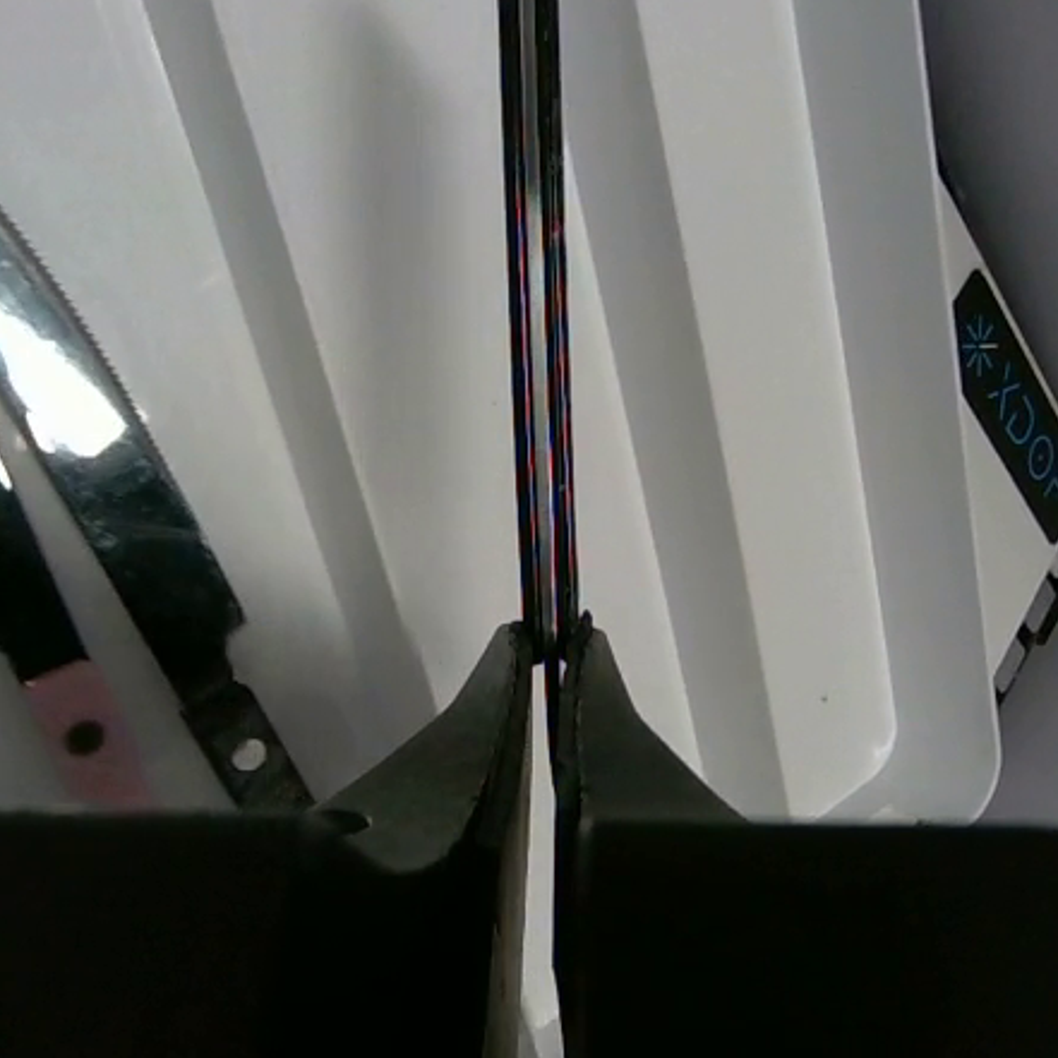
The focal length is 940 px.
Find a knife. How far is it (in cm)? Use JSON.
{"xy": [20, 327], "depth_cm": 15.0}
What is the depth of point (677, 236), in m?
0.227
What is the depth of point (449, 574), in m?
0.201
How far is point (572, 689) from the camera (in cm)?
11.3
